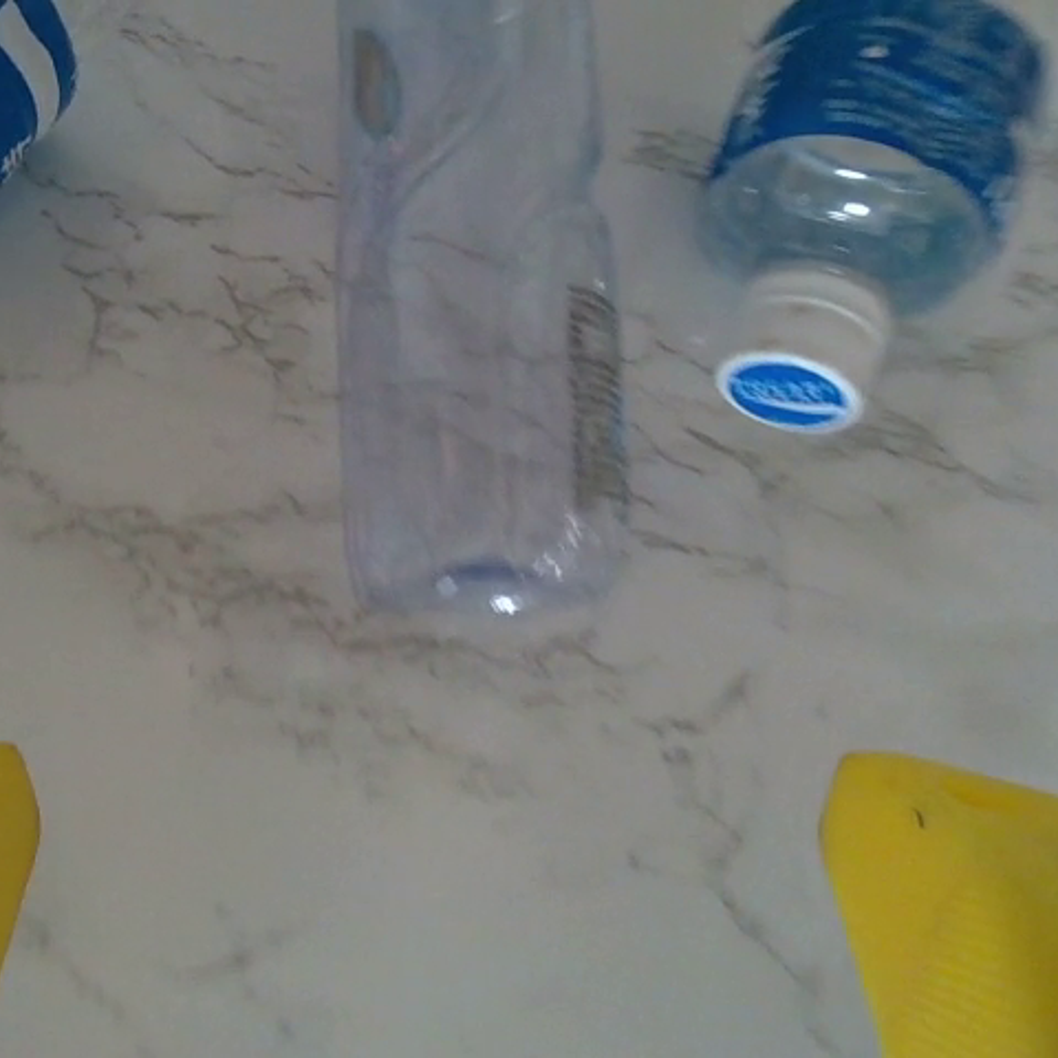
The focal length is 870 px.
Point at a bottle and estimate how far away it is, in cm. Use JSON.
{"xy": [871, 155], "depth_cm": 17.0}
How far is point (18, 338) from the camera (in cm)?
18.4
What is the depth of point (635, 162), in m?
0.225
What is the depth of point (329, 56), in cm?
21.4
